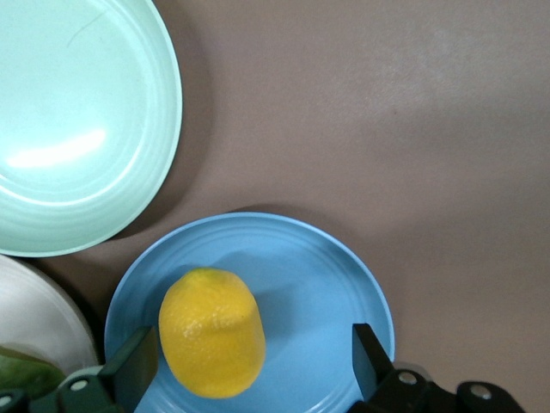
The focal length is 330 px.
To back the gripper away from the mint-green plate near 90,83 along the image's horizontal axis, should it move left or right?
A. right
B. left
Answer: A
Where the blue plate near 312,287 is the reference, is the lemon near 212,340 right or left of it in the photo?
A. right
B. left
Answer: B
which vertical way in the frame should the gripper move to line up with the mint-green plate near 90,83?
A. down
B. up
Answer: B
